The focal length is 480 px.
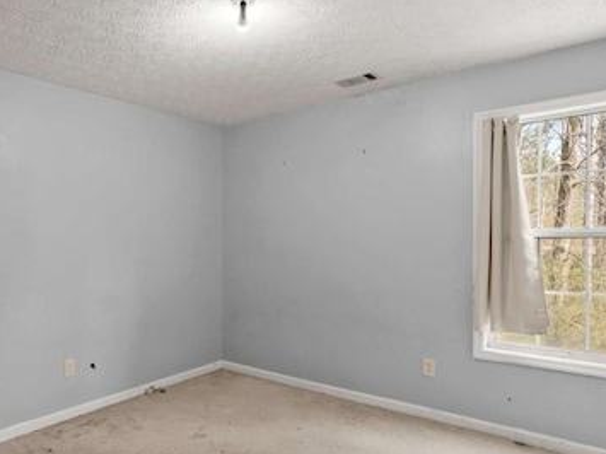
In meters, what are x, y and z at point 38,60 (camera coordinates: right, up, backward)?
(-1.63, 1.03, -2.76)

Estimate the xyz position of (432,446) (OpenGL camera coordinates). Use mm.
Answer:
(766, -1357, -3093)

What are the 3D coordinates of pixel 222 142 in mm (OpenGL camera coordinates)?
(-811, 818, -4672)

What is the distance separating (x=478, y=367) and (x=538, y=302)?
566 millimetres

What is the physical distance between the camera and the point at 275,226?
4324mm

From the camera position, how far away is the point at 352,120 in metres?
3.97

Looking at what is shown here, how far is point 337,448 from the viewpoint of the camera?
298 centimetres

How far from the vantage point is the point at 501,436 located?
3300mm

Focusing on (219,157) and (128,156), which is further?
(219,157)

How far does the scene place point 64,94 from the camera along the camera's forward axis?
3.23m

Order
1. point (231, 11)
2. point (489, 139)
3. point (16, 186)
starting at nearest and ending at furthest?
point (231, 11) < point (16, 186) < point (489, 139)

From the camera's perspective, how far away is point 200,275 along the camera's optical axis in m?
4.39

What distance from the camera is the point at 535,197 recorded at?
3.45m

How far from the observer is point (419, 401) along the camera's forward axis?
3.61 m

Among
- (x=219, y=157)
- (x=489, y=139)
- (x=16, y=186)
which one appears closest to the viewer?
(x=16, y=186)

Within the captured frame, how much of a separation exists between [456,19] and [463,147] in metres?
1.02

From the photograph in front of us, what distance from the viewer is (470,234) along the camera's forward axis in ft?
11.4

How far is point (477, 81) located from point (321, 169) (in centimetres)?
125

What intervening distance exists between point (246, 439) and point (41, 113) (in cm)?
258

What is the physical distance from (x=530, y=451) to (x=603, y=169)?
5.68 ft

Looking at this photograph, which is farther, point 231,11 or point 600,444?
point 600,444

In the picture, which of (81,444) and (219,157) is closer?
(81,444)

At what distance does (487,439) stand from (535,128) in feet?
6.60
